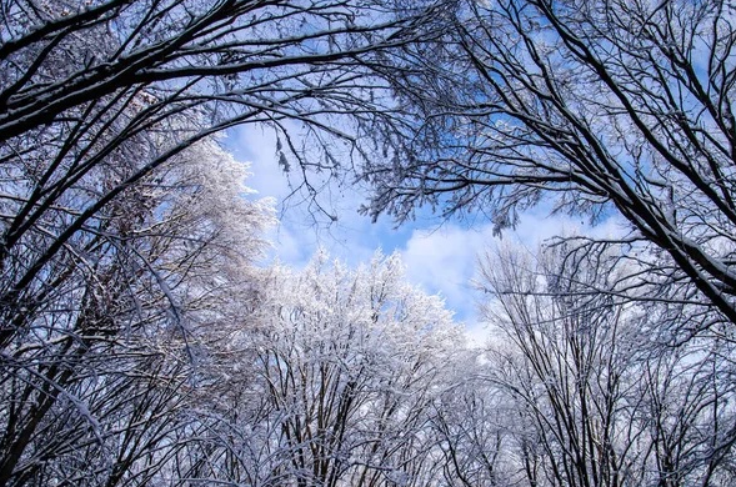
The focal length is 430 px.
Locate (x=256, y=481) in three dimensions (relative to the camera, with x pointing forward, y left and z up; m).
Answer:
(6.06, 1.55, -3.32)

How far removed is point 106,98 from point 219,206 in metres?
4.28

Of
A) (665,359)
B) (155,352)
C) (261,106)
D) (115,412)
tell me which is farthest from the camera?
(115,412)

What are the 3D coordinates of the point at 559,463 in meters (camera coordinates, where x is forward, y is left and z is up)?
(8.71, -3.83, -4.42)

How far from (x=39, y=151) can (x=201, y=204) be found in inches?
150

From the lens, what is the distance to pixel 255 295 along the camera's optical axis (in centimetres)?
927

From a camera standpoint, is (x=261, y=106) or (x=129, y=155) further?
(x=129, y=155)

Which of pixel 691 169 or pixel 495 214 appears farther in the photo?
pixel 495 214

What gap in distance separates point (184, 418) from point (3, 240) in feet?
11.6

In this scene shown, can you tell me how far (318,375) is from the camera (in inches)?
351

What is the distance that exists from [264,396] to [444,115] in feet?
25.4

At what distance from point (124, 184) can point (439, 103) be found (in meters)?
2.44

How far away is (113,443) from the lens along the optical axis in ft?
19.7

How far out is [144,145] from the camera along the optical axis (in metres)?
4.11

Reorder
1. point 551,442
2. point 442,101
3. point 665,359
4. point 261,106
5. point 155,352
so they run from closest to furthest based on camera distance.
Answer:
1. point 261,106
2. point 442,101
3. point 665,359
4. point 155,352
5. point 551,442

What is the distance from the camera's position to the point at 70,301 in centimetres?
410

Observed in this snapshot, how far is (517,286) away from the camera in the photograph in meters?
8.43

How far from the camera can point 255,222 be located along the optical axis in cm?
974

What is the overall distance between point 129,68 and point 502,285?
7.56 m

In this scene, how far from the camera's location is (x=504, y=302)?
845cm

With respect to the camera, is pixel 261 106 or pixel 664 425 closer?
pixel 261 106

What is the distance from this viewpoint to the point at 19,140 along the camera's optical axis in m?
3.97

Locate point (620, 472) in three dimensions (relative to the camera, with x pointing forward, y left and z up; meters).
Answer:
(6.61, -3.84, -3.48)
